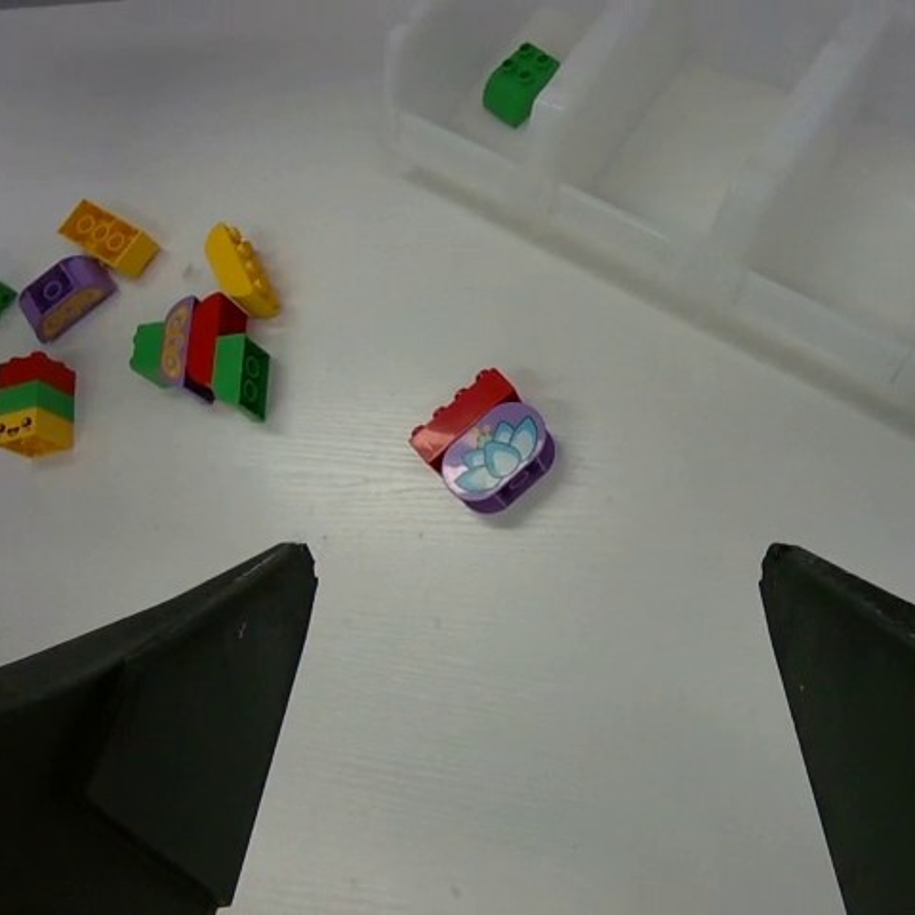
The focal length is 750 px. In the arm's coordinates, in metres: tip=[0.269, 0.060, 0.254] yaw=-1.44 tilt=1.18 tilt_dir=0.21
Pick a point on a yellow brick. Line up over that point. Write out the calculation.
Yellow brick: at (241, 275)
Going straight down, the gripper lands at: (627, 647)
Gap right in the image ≈ -0.230 m
Gap up in the image ≈ 0.225 m
Image right, in the arm's axes = (cos(yaw), sin(yaw)) = (cos(-1.44), sin(-1.44)) = (0.130, -0.991)
Image up, in the arm's axes = (-sin(yaw), cos(yaw)) = (0.991, 0.130)
Move = gap right · image right + gap up · image up = -0.230 · (0.130, -0.991) + 0.225 · (0.991, 0.130) = (0.193, 0.257) m
Target = tip + move = (0.269, 0.060) + (0.193, 0.257) = (0.462, 0.317) m
Distance to move = √(0.193² + 0.257²) = 0.321 m
Lined up before the move (within 0.02 m)? 0.321 ≥ 0.02, so no
